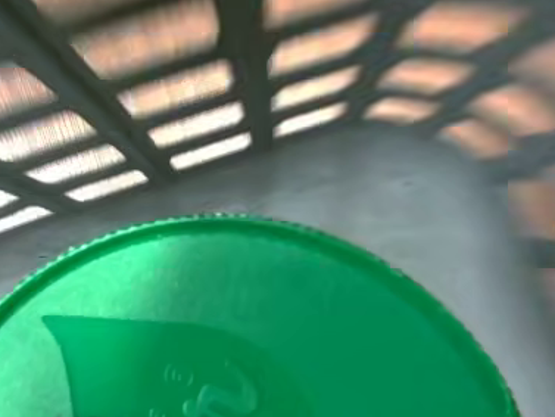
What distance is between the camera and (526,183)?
15.1cm

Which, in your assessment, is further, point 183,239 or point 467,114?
point 467,114

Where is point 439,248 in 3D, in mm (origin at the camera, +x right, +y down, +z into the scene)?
(56, 14, 173)

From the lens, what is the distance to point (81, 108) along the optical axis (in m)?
0.10

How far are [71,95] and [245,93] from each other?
45mm

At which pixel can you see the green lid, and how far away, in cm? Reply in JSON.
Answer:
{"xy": [225, 366], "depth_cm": 5.4}

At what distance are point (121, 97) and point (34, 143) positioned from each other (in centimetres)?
2.7

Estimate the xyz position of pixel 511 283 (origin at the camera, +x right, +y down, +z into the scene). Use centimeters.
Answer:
(7.8, 2.5, 16.9)

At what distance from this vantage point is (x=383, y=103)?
15.7 centimetres

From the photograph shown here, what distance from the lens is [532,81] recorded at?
0.12 m

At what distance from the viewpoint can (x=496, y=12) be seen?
0.348ft

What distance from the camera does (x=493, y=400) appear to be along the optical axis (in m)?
0.05

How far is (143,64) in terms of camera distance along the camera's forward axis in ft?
0.32

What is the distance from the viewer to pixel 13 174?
0.12 meters

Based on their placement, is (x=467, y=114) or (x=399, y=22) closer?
(x=399, y=22)

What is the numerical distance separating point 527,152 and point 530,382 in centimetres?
7.8

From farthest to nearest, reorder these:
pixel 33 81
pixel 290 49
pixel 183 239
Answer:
pixel 290 49 → pixel 33 81 → pixel 183 239

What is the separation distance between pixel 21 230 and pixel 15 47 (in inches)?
4.28
